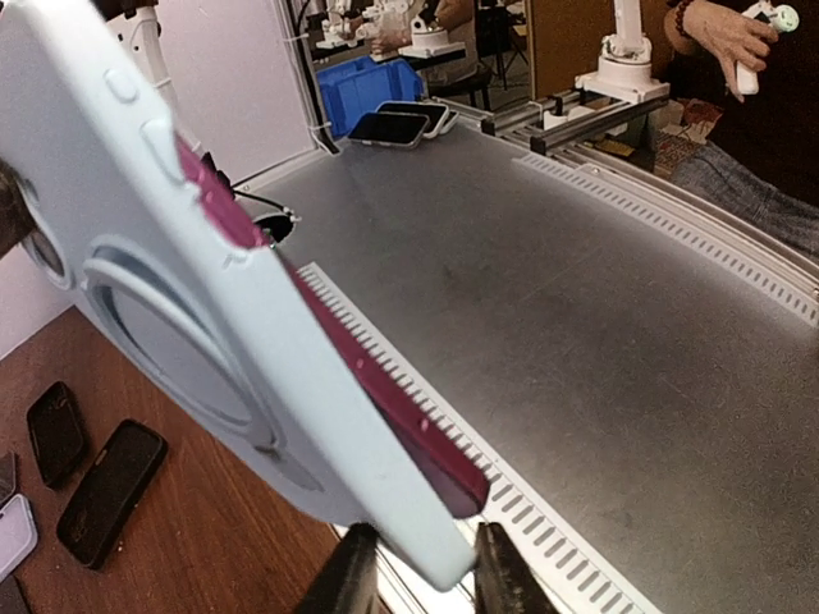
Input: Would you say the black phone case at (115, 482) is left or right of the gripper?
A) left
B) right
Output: A
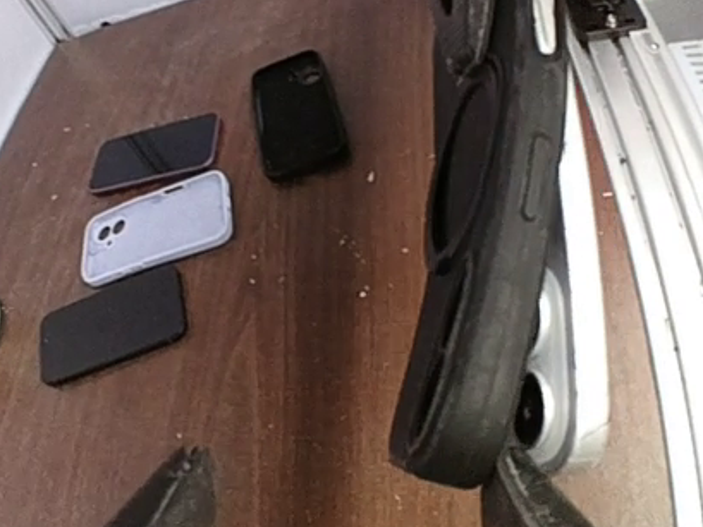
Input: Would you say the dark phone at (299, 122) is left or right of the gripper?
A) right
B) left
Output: B
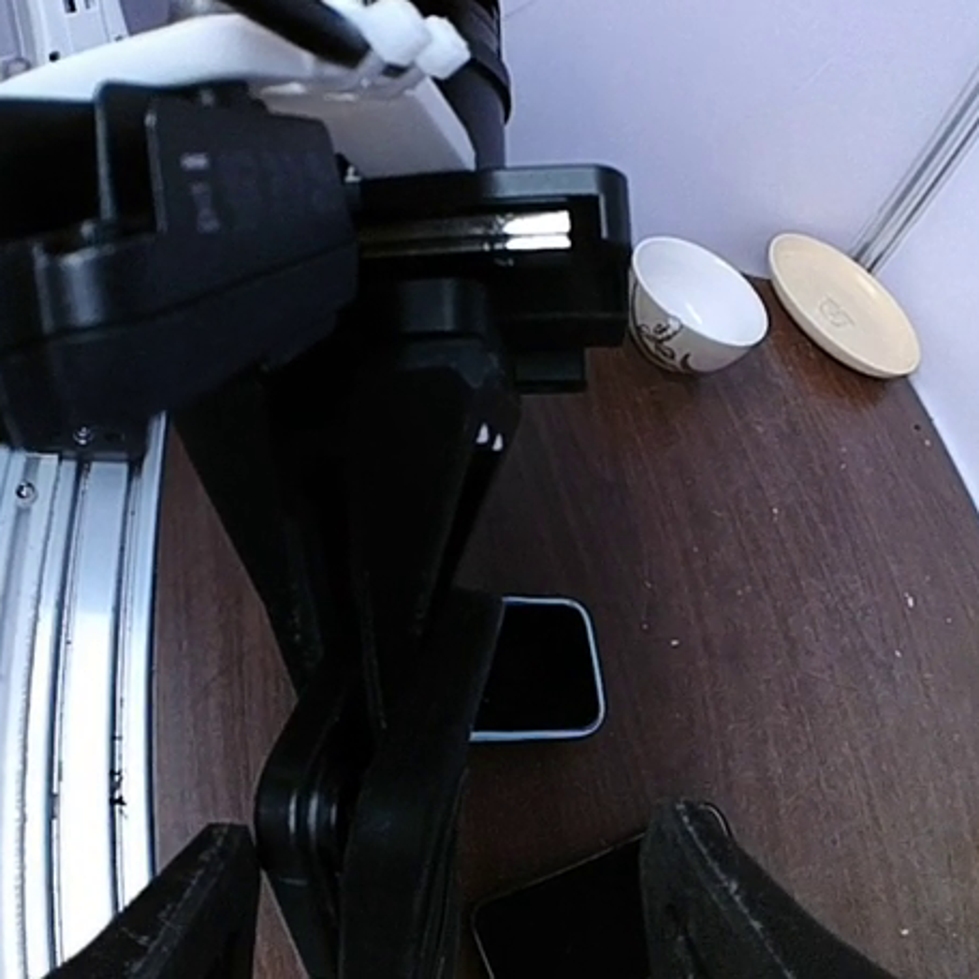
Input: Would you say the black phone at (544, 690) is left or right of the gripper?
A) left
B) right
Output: B
